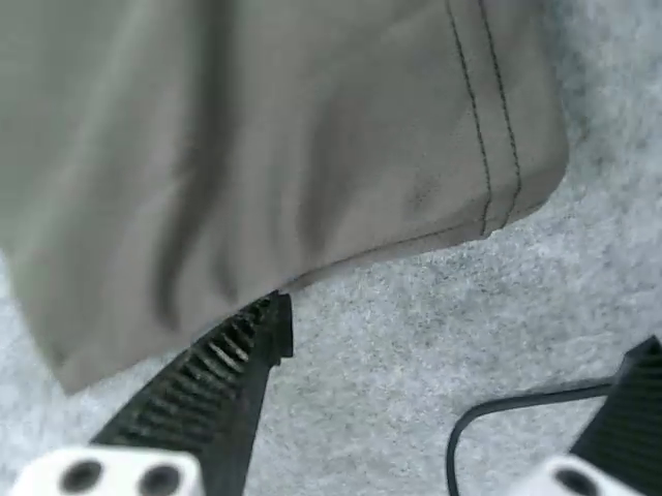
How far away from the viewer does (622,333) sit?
0.151m

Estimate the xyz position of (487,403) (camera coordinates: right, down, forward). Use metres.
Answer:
(0.058, 0.058, 0.169)

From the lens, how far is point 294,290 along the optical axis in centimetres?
15.5

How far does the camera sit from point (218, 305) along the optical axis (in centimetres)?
14.3

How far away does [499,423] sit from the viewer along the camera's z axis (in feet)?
0.566

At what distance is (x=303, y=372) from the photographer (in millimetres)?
177

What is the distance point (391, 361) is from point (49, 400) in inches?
5.93

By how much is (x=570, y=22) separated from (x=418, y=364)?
0.114 meters

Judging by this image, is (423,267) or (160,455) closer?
(160,455)

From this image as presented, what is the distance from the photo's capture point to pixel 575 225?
0.458 feet

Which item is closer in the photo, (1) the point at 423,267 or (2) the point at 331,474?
(1) the point at 423,267

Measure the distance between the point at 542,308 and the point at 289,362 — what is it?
9.0 cm

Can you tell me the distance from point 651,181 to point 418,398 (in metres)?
0.103

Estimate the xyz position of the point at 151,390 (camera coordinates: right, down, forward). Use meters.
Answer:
(-0.034, 0.029, 0.091)

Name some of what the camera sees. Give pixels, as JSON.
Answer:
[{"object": "thin black cable", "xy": [516, 402]}, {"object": "shirt", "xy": [258, 155]}]

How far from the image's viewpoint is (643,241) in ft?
0.454

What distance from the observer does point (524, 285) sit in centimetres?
15.0

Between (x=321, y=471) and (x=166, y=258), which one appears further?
(x=321, y=471)
